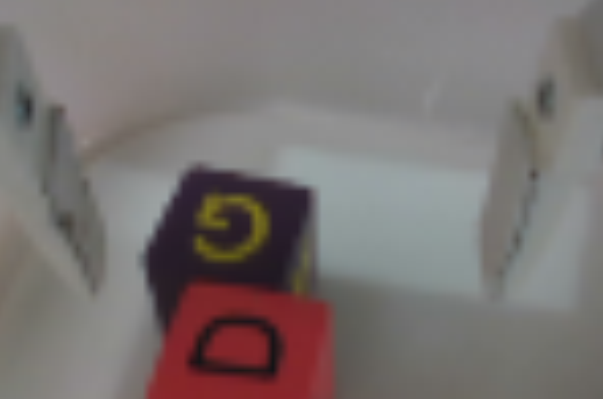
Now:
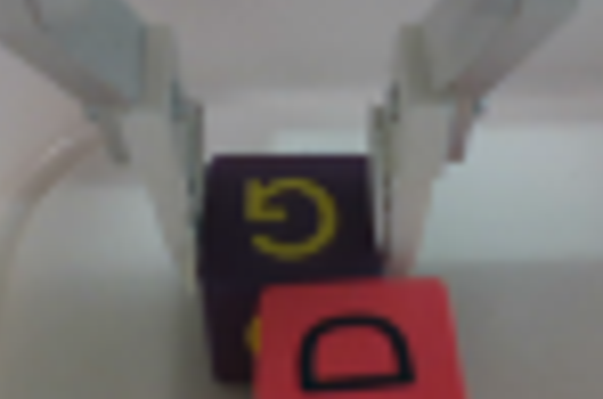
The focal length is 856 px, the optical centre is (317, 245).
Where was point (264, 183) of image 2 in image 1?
[222, 196]
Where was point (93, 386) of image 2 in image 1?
[71, 331]
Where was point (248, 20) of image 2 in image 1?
[272, 48]
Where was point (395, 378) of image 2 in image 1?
[262, 371]
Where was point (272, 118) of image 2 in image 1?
[282, 133]
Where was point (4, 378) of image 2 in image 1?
[7, 311]
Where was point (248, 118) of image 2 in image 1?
[261, 130]
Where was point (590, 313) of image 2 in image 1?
[491, 351]
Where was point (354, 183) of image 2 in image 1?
[291, 209]
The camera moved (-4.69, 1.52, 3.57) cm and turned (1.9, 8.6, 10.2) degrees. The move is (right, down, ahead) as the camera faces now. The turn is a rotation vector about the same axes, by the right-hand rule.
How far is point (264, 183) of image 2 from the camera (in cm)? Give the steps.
In image 1: (222, 196)
Lens distortion: small
Corrected for the turn = (222, 196) rotated by (-1.9, -8.6, -10.2) degrees = (85, 253)
Disparity in x = 85 - 264 = -179 px
Pixels from centre = 85 - 317 = -232 px
Depth = (focal length * move right - pixels from centre * move ahead) / disparity = (856 * (-4.69) - (-232) * 3.57) / (-179) = (-4014.64 - (-828.24)) / (-179) = -3186.4 / (-179) = 17.8 cm
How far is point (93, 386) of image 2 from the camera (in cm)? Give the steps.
In image 1: (71, 331)
Lens distortion: small
Corrected for the turn = (71, 331) rotated by (-1.9, -8.6, -10.2) degrees = (-53, 422)
Disparity in x = -53 - 93 = -146 px
Pixels from centre = -53 - 317 = -370 px
Depth = (focal length * move right - pixels from centre * move ahead) / disparity = (856 * (-4.69) - (-370) * 3.57) / (-146) = (-4014.64 - (-1320.9)) / (-146) = -2693.74 / (-146) = 18.5 cm
